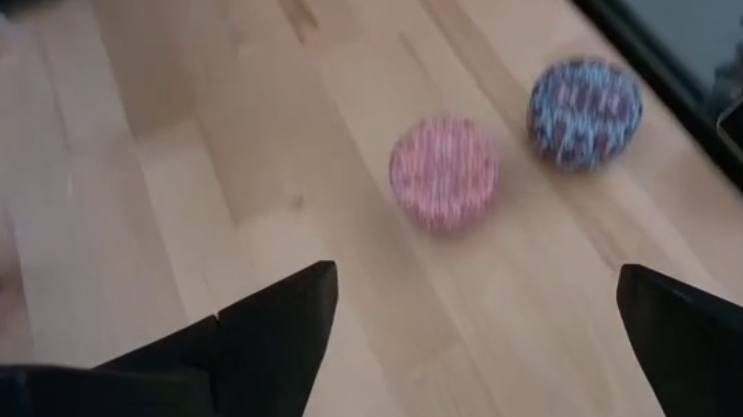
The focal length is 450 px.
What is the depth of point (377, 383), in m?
0.248
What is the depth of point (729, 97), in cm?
27.1
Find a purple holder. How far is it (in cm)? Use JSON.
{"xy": [584, 112], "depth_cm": 24.8}
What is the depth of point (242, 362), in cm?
6.5
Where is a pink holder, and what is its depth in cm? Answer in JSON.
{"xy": [445, 175], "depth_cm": 24.7}
